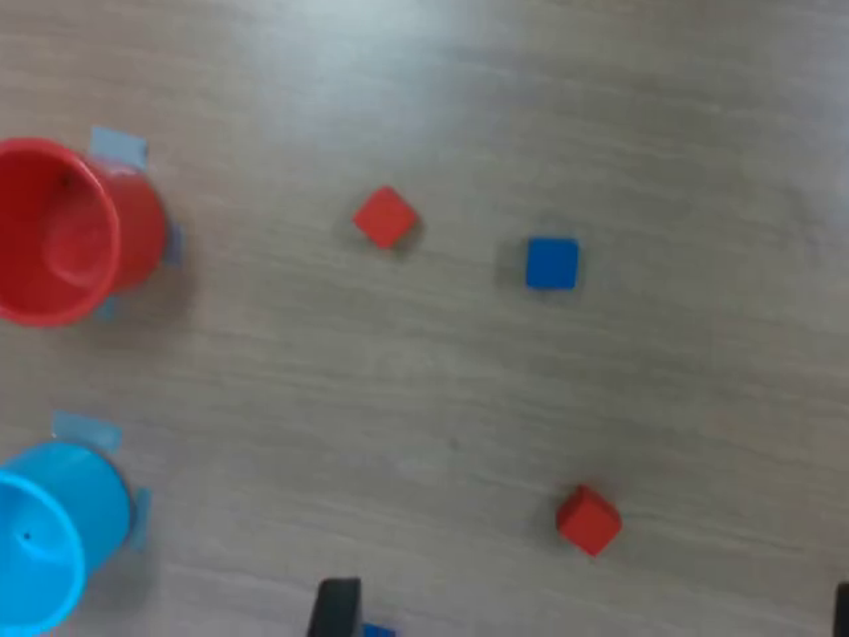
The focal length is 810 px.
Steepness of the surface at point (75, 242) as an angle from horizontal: 2°
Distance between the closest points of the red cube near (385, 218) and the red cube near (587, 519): 17.4 centimeters
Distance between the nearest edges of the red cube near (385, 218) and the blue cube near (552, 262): 6.0 centimeters
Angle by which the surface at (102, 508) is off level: 83°
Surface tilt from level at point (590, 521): 1°
